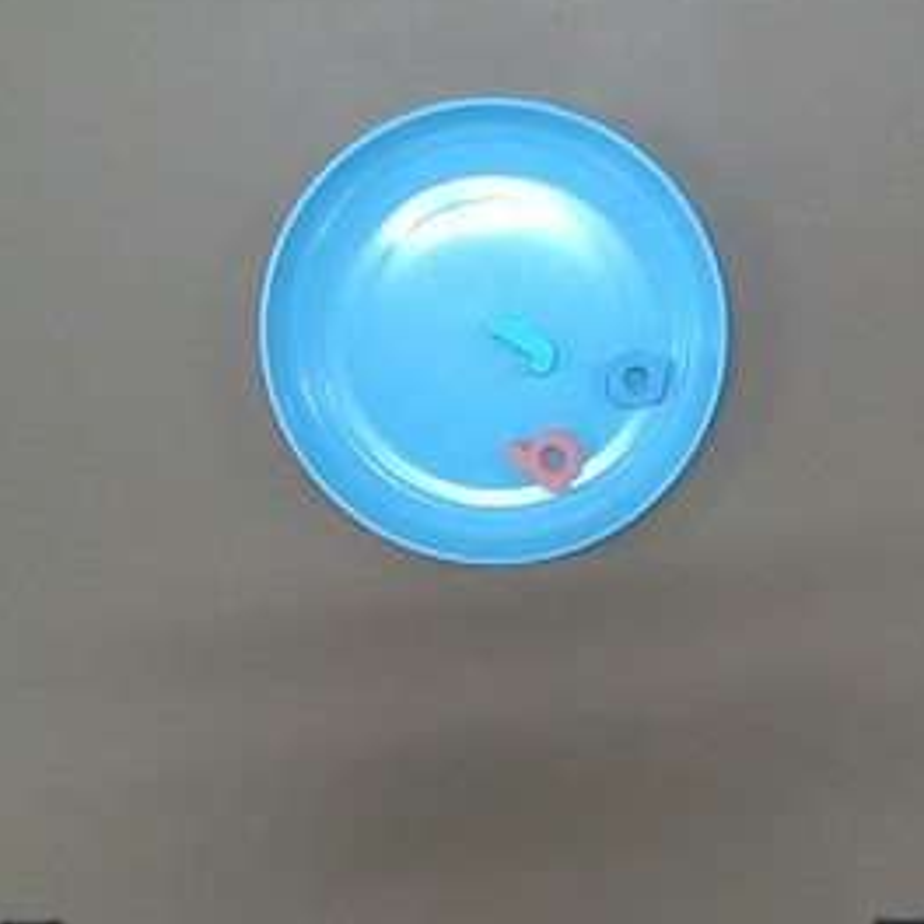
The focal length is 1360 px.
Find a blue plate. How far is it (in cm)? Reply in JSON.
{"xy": [491, 299], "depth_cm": 59.3}
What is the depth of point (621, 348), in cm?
59.5
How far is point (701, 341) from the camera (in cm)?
58.1
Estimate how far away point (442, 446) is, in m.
0.60
